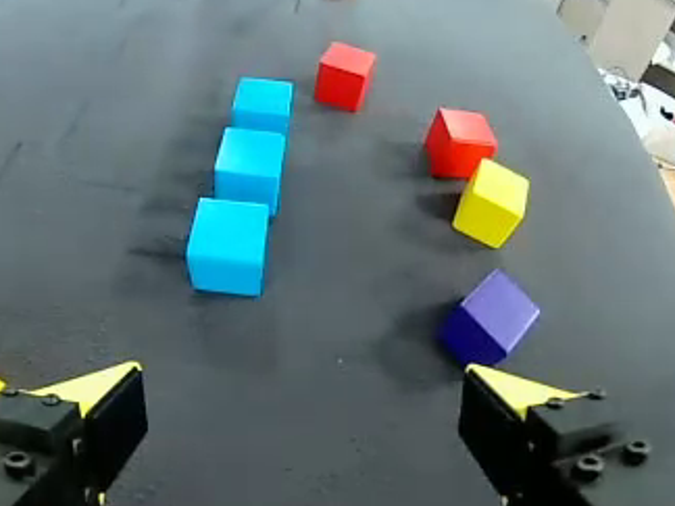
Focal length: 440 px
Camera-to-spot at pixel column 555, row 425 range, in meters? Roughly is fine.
0.07 meters
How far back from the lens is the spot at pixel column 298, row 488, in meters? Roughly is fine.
0.15 meters
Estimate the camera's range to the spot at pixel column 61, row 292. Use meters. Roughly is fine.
0.17 meters
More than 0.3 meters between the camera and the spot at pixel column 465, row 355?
no
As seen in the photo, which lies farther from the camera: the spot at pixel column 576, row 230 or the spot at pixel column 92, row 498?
the spot at pixel column 576, row 230
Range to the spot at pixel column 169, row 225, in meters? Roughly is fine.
0.20 meters
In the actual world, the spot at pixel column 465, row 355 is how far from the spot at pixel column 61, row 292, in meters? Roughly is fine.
0.19 meters
